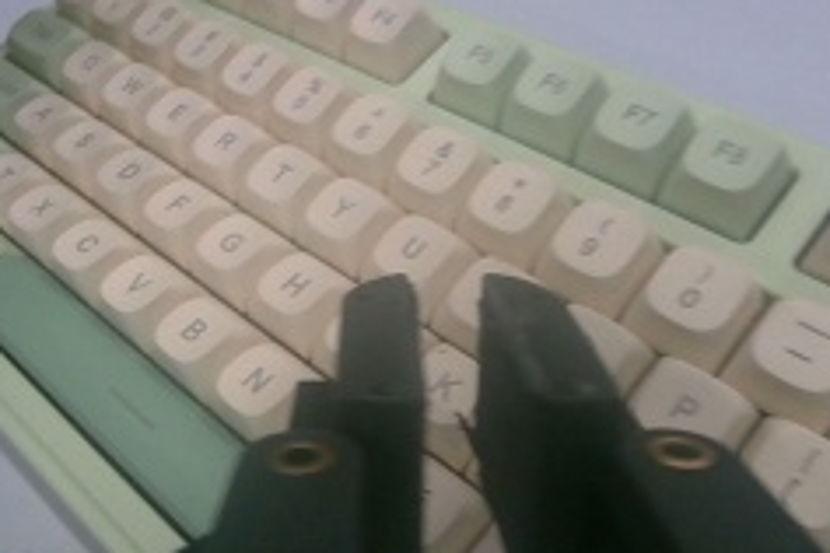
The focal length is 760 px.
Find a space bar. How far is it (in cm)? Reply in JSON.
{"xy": [152, 428], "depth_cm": 13.7}
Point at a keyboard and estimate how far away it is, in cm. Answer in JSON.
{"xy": [246, 131], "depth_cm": 17.2}
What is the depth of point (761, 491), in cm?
6.8
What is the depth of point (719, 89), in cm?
20.0
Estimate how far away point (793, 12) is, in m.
0.211
